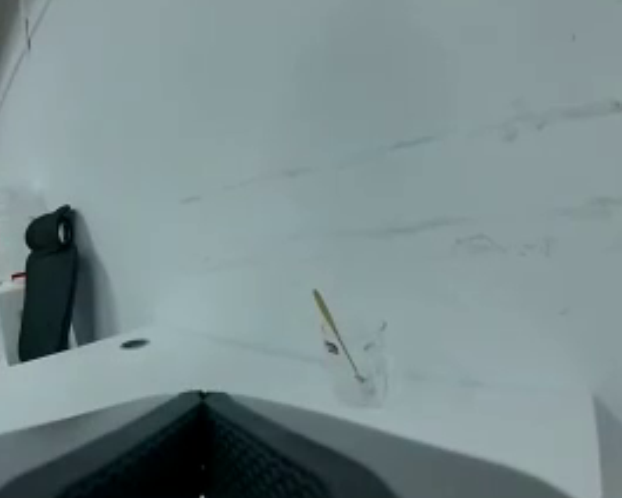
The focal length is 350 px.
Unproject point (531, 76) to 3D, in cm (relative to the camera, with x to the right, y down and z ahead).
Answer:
(26.0, -18.7, 36.9)

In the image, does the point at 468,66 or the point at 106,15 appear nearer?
the point at 468,66

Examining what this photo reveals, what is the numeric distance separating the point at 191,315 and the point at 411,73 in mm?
658

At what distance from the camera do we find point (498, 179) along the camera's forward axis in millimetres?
414

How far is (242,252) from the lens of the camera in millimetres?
663

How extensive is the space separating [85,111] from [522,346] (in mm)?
1292

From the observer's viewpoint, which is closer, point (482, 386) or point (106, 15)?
point (482, 386)

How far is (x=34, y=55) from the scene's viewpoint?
50.97 inches

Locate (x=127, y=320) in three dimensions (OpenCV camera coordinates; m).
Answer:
(-0.554, 0.232, 0.989)

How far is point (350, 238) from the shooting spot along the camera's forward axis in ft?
1.754

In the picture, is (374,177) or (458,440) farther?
(374,177)

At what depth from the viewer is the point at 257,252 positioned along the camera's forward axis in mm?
641

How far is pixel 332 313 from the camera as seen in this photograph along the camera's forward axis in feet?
1.873

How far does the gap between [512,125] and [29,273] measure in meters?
1.632

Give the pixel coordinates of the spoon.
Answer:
(332,332)

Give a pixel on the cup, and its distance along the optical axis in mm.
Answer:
(362, 372), 436 mm

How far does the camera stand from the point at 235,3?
0.568 meters

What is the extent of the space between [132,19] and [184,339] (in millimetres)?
847

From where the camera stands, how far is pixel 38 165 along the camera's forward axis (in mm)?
1373
